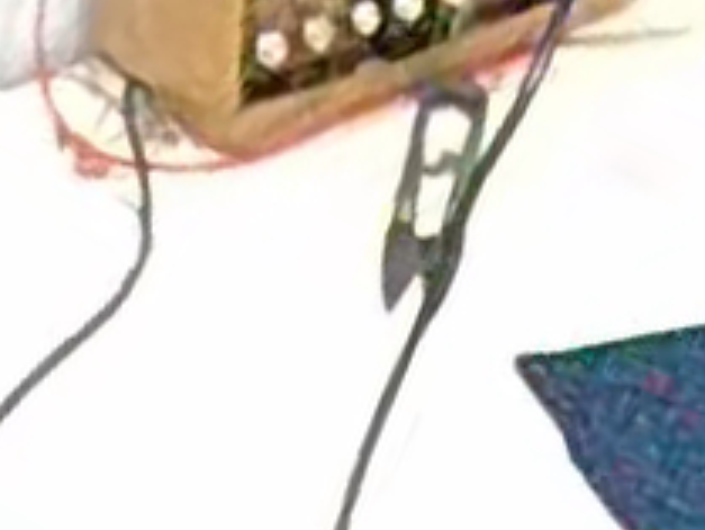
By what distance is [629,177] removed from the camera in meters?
0.709

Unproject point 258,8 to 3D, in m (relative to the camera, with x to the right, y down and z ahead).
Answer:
(-0.029, -0.078, 0.696)

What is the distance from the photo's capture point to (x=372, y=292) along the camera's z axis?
65.8 centimetres

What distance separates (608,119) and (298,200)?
11.3 cm

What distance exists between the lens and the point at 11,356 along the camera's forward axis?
62.4cm

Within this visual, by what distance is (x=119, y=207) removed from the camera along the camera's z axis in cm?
67.5

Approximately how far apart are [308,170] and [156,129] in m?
0.050

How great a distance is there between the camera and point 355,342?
0.636 m

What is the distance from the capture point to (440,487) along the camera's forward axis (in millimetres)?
598

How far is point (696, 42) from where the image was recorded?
2.524 feet

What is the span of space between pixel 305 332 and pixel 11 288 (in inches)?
3.30

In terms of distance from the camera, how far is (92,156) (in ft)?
2.275

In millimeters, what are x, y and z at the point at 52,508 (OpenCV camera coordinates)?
(-76, 62, 585)

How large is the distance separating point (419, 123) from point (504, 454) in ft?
0.475

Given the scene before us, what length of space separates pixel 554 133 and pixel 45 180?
0.159 meters

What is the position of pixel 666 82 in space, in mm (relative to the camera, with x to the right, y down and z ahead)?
(104, -60, 751)

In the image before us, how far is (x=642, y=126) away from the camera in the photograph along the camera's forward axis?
732 millimetres
